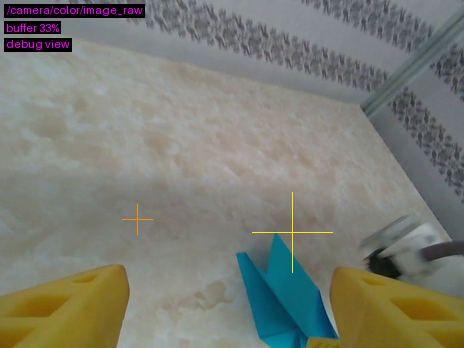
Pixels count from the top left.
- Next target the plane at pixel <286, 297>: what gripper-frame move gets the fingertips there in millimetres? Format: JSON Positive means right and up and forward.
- {"right_mm": 69, "up_mm": -208, "forward_mm": 173}
